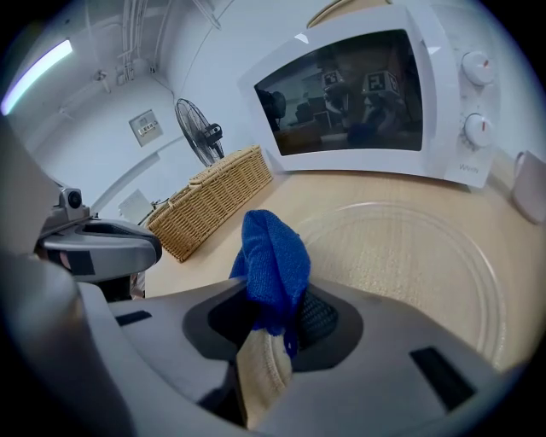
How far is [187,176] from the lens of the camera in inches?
89.67

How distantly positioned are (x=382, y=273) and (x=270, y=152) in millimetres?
322

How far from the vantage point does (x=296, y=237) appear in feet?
0.338

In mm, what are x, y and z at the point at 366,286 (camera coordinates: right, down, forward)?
(79, 62, 90)

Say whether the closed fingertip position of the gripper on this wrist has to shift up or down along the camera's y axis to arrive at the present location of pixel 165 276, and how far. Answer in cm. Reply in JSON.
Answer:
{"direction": "down", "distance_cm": 7.0}

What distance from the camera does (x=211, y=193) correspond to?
0.236 m

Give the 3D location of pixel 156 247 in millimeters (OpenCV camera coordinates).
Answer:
(-98, 27, 83)

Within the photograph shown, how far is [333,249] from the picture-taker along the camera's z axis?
0.131 metres

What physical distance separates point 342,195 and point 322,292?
0.543 feet

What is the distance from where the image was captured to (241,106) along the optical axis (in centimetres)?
103.7

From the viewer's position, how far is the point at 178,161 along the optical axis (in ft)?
6.824

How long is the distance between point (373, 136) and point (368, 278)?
0.197 metres

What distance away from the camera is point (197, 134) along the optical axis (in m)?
0.970

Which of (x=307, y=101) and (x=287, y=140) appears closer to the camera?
(x=307, y=101)

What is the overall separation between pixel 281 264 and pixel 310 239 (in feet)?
0.246

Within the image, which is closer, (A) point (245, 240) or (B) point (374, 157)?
(A) point (245, 240)

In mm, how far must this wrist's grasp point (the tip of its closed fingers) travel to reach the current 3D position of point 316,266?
53

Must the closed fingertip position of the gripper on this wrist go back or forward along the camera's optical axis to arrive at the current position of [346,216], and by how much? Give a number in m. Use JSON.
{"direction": "forward", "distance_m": 0.051}

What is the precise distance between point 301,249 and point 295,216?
0.345 ft

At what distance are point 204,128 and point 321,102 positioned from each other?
1.215m

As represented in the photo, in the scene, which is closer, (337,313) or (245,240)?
(337,313)

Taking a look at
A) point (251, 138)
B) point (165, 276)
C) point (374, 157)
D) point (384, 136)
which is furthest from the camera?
point (251, 138)

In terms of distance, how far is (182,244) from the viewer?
0.685 feet

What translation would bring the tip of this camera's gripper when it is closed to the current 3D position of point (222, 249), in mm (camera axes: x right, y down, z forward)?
(-80, 4, 95)

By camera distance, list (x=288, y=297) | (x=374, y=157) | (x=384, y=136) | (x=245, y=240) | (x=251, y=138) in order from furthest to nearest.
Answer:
1. (x=251, y=138)
2. (x=374, y=157)
3. (x=384, y=136)
4. (x=245, y=240)
5. (x=288, y=297)

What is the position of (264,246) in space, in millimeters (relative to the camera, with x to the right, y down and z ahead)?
(-9, 24, 98)

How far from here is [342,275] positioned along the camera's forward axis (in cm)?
10.7
